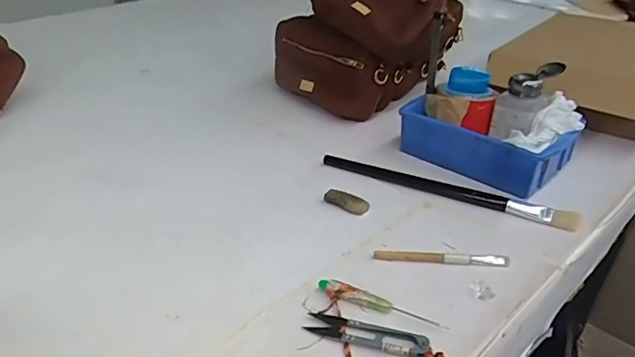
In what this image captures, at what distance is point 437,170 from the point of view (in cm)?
68.0

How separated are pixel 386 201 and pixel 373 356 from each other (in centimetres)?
21.8

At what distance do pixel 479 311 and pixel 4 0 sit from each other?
166.0 centimetres

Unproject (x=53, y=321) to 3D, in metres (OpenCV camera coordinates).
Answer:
(-0.230, 0.125, 0.444)

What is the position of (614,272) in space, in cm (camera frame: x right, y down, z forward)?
(49.5, 15.7, 84.9)

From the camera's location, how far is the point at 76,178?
64.9 centimetres

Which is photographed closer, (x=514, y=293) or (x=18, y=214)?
(x=514, y=293)

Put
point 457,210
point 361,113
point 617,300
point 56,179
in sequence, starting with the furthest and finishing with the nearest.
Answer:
point 617,300
point 361,113
point 56,179
point 457,210

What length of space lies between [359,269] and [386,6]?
42.5 centimetres

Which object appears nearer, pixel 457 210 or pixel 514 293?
pixel 514 293

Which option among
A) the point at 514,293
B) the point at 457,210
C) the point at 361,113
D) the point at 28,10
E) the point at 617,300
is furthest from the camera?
the point at 28,10

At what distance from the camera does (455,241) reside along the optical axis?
52.9 cm

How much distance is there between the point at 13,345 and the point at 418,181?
0.442 metres

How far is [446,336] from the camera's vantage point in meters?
0.419

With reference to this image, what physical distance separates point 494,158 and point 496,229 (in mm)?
106

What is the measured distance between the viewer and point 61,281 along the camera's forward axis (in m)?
0.492

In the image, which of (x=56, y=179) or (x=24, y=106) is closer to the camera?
(x=56, y=179)

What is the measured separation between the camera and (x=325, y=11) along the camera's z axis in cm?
79.5

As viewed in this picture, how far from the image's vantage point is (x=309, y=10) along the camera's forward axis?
0.825 metres

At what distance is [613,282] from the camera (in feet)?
2.818

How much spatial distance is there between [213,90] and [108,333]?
0.542 metres

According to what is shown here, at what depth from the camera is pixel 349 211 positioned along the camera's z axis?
576mm

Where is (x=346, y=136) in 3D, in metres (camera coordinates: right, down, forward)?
(0.044, -0.064, 0.766)
